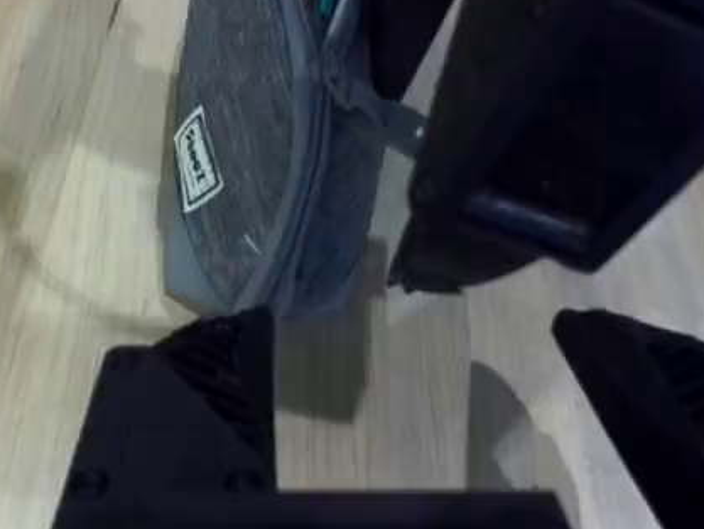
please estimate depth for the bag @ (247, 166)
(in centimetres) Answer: 21 centimetres
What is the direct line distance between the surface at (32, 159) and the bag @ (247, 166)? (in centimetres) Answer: 12 centimetres
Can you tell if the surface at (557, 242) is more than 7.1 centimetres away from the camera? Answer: yes
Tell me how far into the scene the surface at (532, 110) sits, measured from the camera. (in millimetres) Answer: 93 millimetres
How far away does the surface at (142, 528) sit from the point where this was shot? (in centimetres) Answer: 12 centimetres
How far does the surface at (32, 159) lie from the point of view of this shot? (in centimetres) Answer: 26 centimetres
